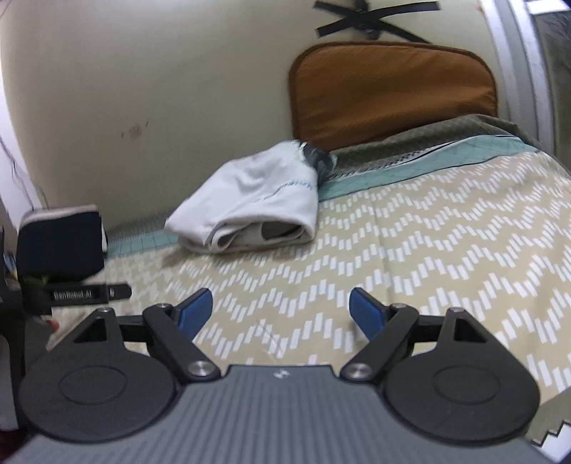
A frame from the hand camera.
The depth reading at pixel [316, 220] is 281 mm.
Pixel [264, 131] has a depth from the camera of 446 mm.
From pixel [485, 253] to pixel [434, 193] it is 104 mm.
